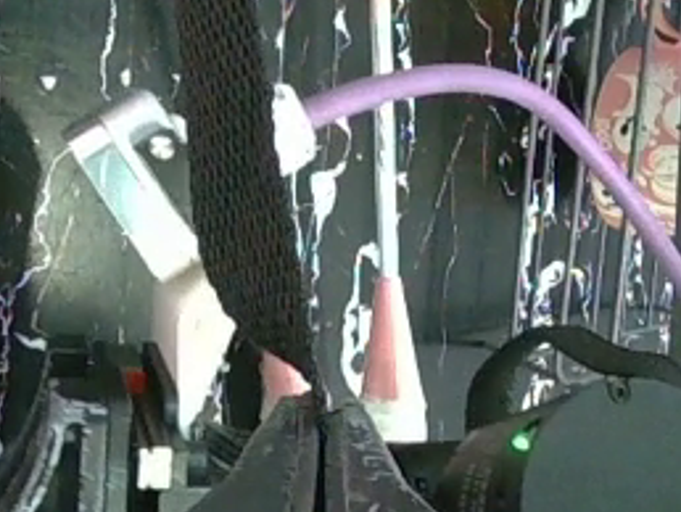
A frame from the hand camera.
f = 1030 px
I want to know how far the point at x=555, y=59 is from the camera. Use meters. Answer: Depth: 0.489 m.
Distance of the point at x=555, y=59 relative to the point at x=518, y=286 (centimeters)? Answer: It comes to 10.9 cm.
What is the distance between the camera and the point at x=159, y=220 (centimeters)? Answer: Approximately 23.4 cm.
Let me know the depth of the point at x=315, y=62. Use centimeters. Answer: Roughly 37.3 cm.
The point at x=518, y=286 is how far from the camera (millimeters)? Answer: 496 mm or so.
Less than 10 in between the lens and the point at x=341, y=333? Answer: no
